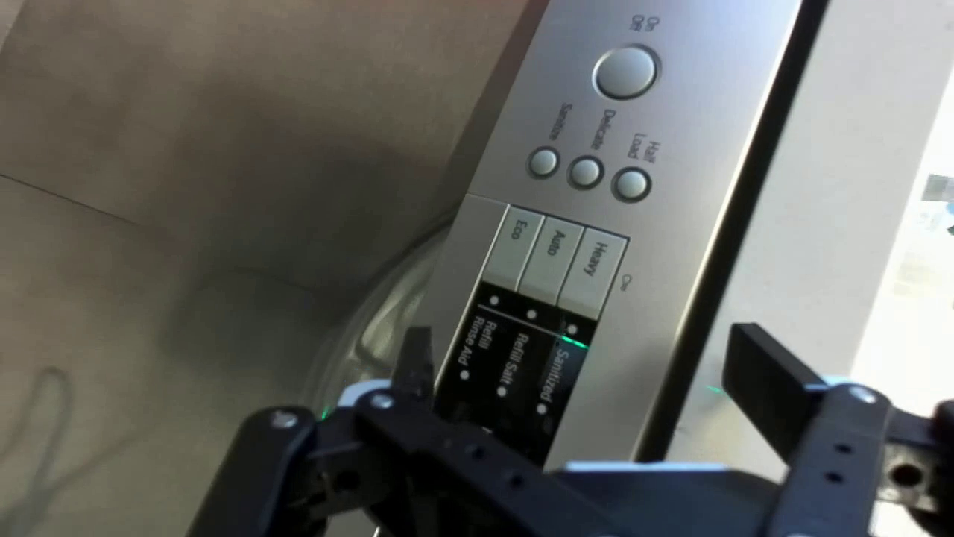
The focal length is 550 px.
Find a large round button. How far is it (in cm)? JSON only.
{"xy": [627, 66], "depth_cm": 20.1}
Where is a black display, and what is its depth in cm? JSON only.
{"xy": [511, 370], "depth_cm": 18.9}
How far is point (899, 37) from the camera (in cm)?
16.9
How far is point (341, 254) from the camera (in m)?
0.848
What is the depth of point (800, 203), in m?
0.170
